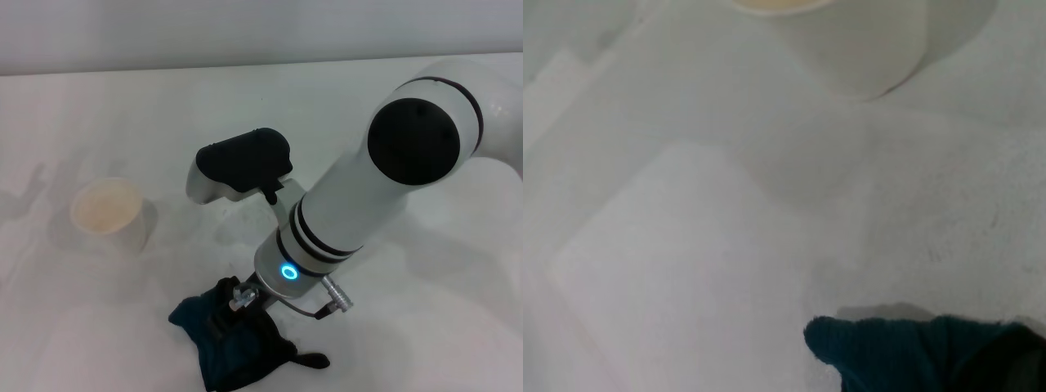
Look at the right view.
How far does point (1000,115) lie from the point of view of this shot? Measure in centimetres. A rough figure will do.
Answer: It's 21 centimetres away.
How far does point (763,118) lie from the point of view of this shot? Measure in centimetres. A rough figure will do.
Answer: It's 25 centimetres away.
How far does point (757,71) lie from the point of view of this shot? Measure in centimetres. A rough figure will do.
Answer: It's 26 centimetres away.
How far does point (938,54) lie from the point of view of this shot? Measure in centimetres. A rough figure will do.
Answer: It's 22 centimetres away.
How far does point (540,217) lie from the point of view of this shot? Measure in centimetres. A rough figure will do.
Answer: It's 30 centimetres away.
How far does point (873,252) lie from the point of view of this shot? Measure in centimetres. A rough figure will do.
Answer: It's 21 centimetres away.
